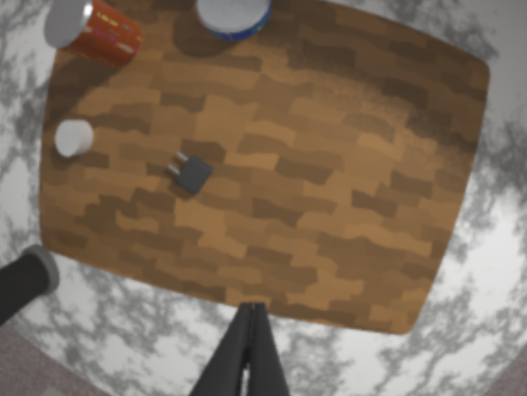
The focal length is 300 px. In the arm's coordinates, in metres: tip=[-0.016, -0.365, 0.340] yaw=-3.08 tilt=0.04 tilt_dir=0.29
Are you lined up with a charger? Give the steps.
Charger: at (193, 173)
Where the gripper would land: (276, 199)
Offset right in the picture ~ -0.096 m
Offset up in the picture ~ 0.034 m
Picture right, in the arm's axes = (cos(yaw), sin(yaw)) = (cos(-3.08), sin(-3.08)) = (-0.998, -0.062)
Picture up, in the arm's axes = (-sin(yaw), cos(yaw)) = (0.062, -0.998)
Move = offset right * picture right + offset up * picture up = -0.096 * (-0.998, -0.062) + 0.034 * (0.062, -0.998) = (0.098, -0.028) m
New position = tip + move = (-0.016, -0.365) + (0.098, -0.028) = (0.082, -0.393) m
Length of the move = sqrt(0.098**2 + (-0.028)**2) = 0.102 m
Lined up (within 0.02 m)? 0.102 >= 0.02, so no
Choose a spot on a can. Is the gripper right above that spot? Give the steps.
Can: at (234, 5)
Where the gripper would land: (276, 199)
Offset right in the picture ~ -0.044 m
Offset up in the picture ~ 0.223 m
Picture right, in the arm's axes = (cos(yaw), sin(yaw)) = (cos(-3.08), sin(-3.08)) = (-0.998, -0.062)
Picture up, in the arm's axes = (-sin(yaw), cos(yaw)) = (0.062, -0.998)
Move = offset right * picture right + offset up * picture up = -0.044 * (-0.998, -0.062) + 0.223 * (0.062, -0.998) = (0.058, -0.220) m
New position = tip + move = (-0.016, -0.365) + (0.058, -0.220) = (0.042, -0.585) m
Length of the move = sqrt(0.058**2 + (-0.220)**2) = 0.228 m
Lined up (within 0.02 m)? 0.228 >= 0.02, so no
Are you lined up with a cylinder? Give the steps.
Cylinder: at (74, 137)
Where the gripper would land: (276, 199)
Offset right in the picture ~ -0.260 m
Offset up in the picture ~ 0.091 m
Picture right, in the arm's axes = (cos(yaw), sin(yaw)) = (cos(-3.08), sin(-3.08)) = (-0.998, -0.062)
Picture up, in the arm's axes = (-sin(yaw), cos(yaw)) = (0.062, -0.998)
Move = offset right * picture right + offset up * picture up = -0.260 * (-0.998, -0.062) + 0.091 * (0.062, -0.998) = (0.265, -0.075) m
New position = tip + move = (-0.016, -0.365) + (0.265, -0.075) = (0.249, -0.440) m
Length of the move = sqrt(0.265**2 + (-0.075)**2) = 0.275 m
Lined up (within 0.02 m)? 0.275 >= 0.02, so no
